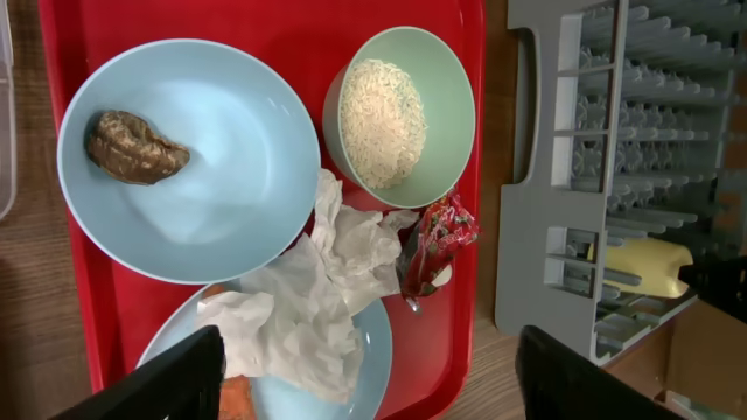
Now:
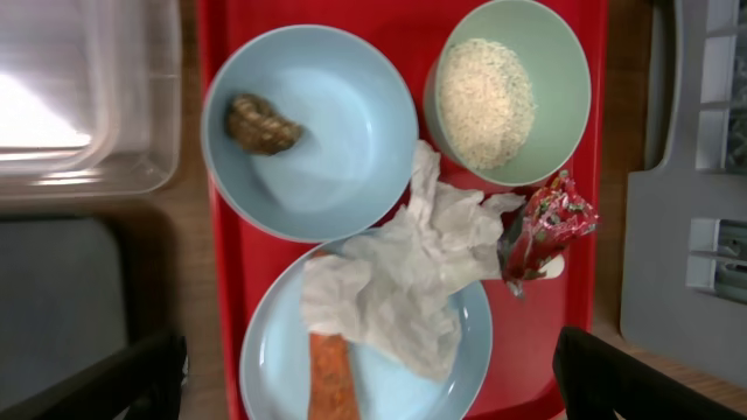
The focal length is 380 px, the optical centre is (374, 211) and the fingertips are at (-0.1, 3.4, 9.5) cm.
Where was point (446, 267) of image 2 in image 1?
[349, 292]
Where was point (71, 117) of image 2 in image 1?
out of view
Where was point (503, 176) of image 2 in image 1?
[401, 198]
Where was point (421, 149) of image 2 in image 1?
[325, 178]
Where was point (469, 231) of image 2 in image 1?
[371, 255]
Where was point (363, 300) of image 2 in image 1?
[264, 333]
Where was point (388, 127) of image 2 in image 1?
[287, 149]
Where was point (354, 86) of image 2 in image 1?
[248, 105]
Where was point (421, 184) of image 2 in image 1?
[325, 214]
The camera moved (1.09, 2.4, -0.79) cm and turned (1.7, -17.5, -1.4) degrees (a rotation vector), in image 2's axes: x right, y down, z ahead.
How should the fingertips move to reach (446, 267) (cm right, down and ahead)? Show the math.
Match in image 1: (349, 292)
Lens distortion: small
Corrected for the turn = (349, 292) rotated by (-1.7, 17.5, 1.4) degrees = (465, 307)
Parallax in y = 307 - 267 = 40 px
Pixels from centre = 307 - 211 = 96 px
Depth = (focal length * move down - pixels from centre * move ahead) / parallax = (380 * 2.4 - 96 * (-0.79)) / 40 = (912 - (-75.84)) / 40 = 987.84 / 40 = 24.7 cm
Right of the camera = (x - centre x) * depth / focal length = (446 - 374) * 24.7 / 380 = 4.7 cm
Down from the camera = (y - centre y) * depth / focal length = (267 - 211) * 24.7 / 380 = 3.6 cm
Offset = (right, down, depth) - fingertips = (4.7, 3.6, 24.7) - (-0.1, 3.4, 9.5) = (4.8, 0.2, 15.2) cm
Is that point where the fingertips would close? no
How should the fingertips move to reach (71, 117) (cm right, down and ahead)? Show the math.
Match in image 1: out of view, so can't triangulate
Depth ~ 21.5 cm
Right of the camera ~ -17.4 cm
Down from the camera ~ -5.4 cm
Offset = (right, down, depth) - fingertips = (-17.4, -5.4, 21.5) - (-0.1, 3.4, 9.5) = (-17.3, -8.8, 12.0) cm
Is that point where the fingertips would close? no
